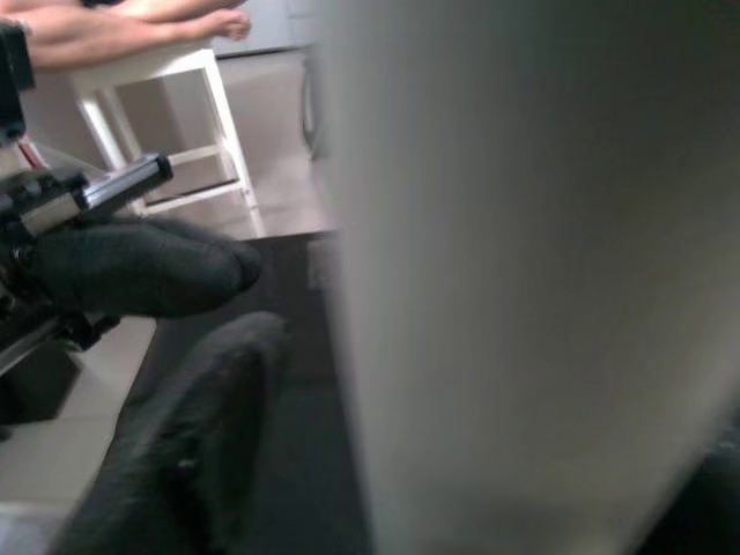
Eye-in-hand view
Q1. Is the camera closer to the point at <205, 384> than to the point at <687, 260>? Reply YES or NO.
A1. NO

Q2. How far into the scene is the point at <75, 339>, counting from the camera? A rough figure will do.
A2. about 6 inches

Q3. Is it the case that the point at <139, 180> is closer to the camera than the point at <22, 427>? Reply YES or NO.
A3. YES

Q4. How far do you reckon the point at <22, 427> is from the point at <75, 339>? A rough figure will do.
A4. about 35 inches

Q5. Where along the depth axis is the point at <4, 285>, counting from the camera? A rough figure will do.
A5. about 6 inches

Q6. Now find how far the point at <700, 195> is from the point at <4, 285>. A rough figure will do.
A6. about 7 inches

